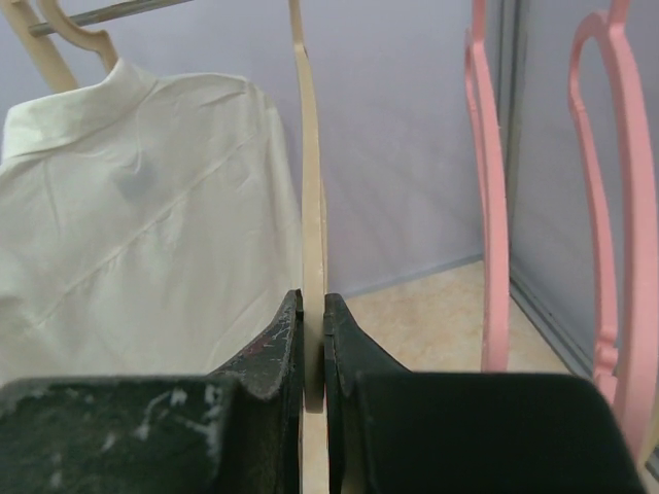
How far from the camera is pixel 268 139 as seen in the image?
22.86 inches

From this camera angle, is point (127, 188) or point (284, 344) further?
point (127, 188)

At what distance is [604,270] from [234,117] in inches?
17.48

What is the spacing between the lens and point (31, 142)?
0.322m

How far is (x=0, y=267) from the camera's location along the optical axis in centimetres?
31.2

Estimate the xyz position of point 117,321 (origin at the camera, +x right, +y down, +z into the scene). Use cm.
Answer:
(-20.7, 7.0, 39.3)

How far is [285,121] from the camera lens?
614 millimetres

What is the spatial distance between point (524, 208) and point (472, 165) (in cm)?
11.9

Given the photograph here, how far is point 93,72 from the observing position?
50.4 centimetres

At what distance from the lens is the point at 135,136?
392 millimetres

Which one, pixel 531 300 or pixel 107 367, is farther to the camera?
pixel 531 300

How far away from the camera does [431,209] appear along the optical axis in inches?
29.85

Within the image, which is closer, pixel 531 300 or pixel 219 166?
pixel 219 166

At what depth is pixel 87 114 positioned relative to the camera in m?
0.346

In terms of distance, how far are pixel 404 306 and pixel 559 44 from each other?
47.3 cm

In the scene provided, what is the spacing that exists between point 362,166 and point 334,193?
0.224ft

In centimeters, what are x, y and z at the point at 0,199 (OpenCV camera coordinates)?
(-25.6, -4.0, 31.0)
